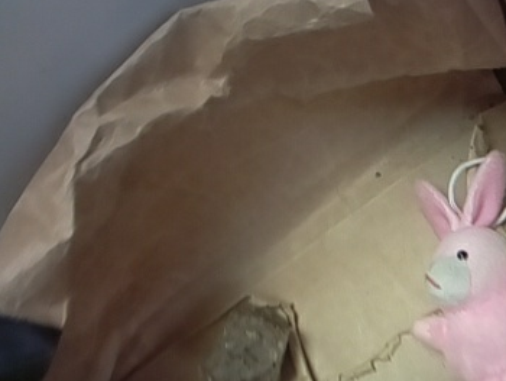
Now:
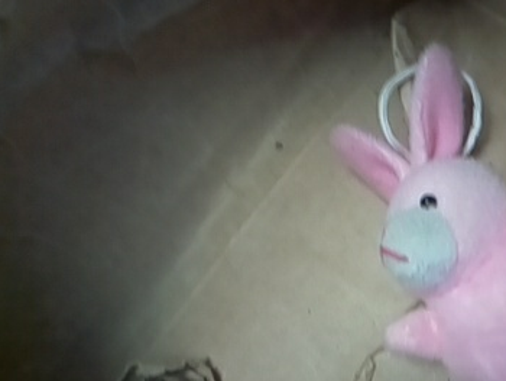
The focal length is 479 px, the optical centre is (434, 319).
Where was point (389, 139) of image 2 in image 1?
[451, 202]
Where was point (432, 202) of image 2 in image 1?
[464, 256]
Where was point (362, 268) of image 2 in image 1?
[409, 275]
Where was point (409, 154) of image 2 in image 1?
[461, 214]
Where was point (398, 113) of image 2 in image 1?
[462, 184]
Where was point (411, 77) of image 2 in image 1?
[476, 165]
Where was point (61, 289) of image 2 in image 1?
[211, 231]
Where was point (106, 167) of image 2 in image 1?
[264, 162]
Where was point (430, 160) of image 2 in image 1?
[472, 224]
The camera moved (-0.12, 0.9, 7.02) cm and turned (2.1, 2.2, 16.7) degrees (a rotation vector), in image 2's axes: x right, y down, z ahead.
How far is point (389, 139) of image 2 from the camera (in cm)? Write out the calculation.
Same point in image 1: (451, 202)
Lens distortion: small
Without the rotation = (451, 202) rotated by (-2.1, -2.2, -16.7) degrees = (401, 223)
Shift in y = 223 - 139 = 84 px
Pixels from centre = 223 - 319 = -96 px
Depth = (focal length · move down - pixels from centre · move ahead) / shift = (479 · 0.9 - (-96) · 7.02) / 84 = (431.1 - (-673.92)) / 84 = 1105.02 / 84 = 13.2 cm
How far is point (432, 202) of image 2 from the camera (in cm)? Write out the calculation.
Same point in image 1: (464, 256)
Lens distortion: small
Without the rotation = (464, 256) rotated by (-2.1, -2.2, -16.7) degrees = (429, 270)
Shift in y = 270 - 202 = 68 px
Pixels from centre = 270 - 319 = -49 px
Depth = (focal length · move down - pixels from centre · move ahead) / shift = (479 · 0.9 - (-49) · 7.02) / 68 = (431.1 - (-343.98)) / 68 = 775.08 / 68 = 11.4 cm
